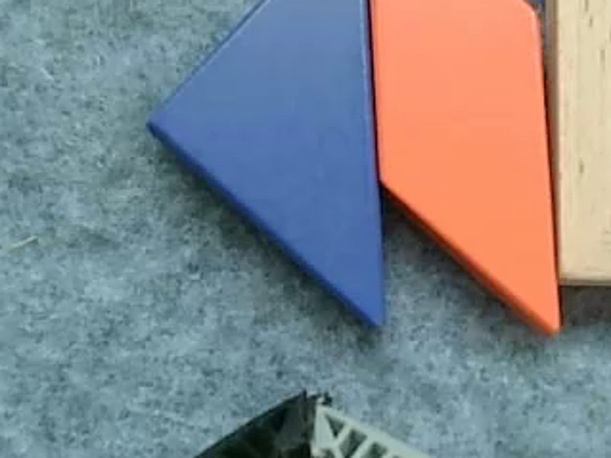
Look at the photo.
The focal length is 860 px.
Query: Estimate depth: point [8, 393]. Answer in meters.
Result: About 0.136 m
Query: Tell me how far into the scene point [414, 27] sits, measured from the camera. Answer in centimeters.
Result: About 13.0 cm
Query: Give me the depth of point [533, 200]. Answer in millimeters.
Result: About 125 mm
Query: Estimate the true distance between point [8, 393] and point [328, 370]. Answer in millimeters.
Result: About 50 mm
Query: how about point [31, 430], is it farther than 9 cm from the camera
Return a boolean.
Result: True
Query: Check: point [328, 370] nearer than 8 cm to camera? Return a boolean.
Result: False
